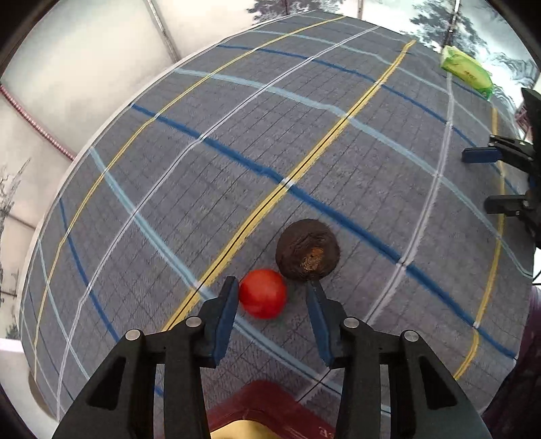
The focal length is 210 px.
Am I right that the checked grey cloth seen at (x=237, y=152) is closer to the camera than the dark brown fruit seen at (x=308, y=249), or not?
nope
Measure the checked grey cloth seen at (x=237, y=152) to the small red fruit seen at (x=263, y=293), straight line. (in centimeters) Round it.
13 centimeters
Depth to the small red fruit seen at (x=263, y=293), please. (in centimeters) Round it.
11 centimeters
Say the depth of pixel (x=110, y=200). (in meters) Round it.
0.19 meters
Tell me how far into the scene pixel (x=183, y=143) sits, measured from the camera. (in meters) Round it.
0.19 meters
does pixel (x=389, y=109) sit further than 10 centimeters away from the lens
yep
